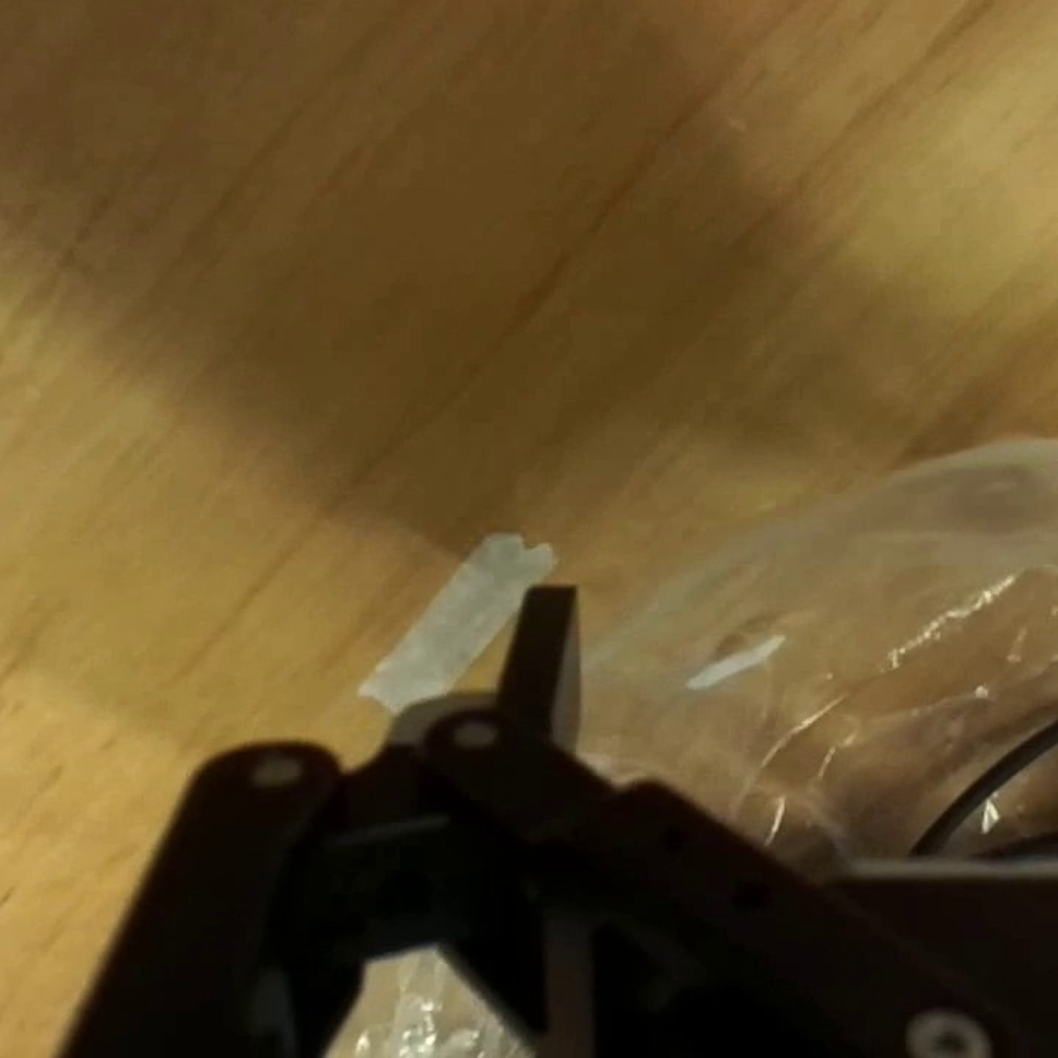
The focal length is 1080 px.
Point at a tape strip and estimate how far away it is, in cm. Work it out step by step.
Location: (469, 612)
Edges: (388, 709), (524, 545)
Size in pixels = √((524 − 388)² + (709 − 545)²) = 213 px
Physical size ≈ 4.0 cm
Depth = focal length × physical size ÷ size in pixels = 1080 × 4.0 ÷ 213 = 20.3 cm
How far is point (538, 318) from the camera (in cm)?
17.0
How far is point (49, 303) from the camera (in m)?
0.154
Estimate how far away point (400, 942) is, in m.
0.114
